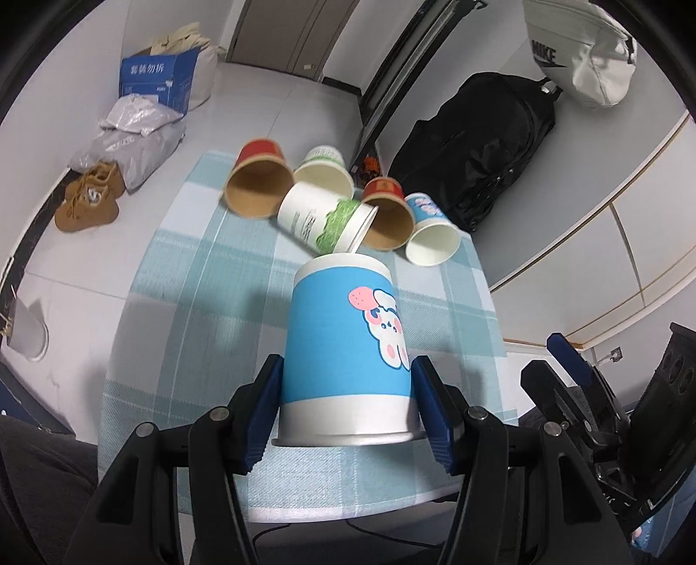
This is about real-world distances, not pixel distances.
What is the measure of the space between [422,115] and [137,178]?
104.2 cm

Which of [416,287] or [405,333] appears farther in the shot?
[416,287]

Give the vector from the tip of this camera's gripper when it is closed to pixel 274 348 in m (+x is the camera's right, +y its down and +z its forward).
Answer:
(-0.057, 0.007, 0.074)

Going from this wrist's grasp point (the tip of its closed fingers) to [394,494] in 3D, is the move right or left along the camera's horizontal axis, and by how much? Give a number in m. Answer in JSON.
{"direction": "right", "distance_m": 0.040}

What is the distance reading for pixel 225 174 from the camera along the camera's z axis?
27.0cm

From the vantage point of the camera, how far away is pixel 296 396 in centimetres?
8.8

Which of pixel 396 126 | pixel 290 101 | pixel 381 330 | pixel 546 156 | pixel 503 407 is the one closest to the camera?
pixel 381 330

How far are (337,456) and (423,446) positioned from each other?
0.085 m

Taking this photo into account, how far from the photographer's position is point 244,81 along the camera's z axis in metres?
1.299

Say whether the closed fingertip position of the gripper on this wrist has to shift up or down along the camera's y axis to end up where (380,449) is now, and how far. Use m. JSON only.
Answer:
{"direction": "down", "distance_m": 0.093}

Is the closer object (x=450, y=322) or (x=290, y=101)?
(x=450, y=322)

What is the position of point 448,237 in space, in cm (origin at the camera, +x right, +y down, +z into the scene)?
(12.5, -7.2, 30.9)

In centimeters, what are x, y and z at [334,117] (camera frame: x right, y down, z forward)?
(-7.8, -113.0, 142.0)

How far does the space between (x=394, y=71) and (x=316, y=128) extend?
28.93 inches

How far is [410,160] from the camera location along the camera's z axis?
55.8 centimetres

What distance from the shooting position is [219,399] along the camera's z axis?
16.6 cm

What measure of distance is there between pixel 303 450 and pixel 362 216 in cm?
19.8

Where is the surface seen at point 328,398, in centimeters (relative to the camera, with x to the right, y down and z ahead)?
(-0.6, 3.3, 8.2)

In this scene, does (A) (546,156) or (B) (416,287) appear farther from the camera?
(A) (546,156)

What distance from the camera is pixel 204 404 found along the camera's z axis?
0.521 ft

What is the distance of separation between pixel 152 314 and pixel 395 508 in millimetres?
252

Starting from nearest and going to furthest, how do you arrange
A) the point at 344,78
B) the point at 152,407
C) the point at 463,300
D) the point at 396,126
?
the point at 152,407 → the point at 463,300 → the point at 396,126 → the point at 344,78

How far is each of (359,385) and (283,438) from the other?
3.4 cm

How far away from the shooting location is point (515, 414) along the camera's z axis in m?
0.272

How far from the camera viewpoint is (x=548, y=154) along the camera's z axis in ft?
1.175

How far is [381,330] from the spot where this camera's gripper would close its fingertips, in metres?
0.040

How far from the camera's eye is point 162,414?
5.52 inches
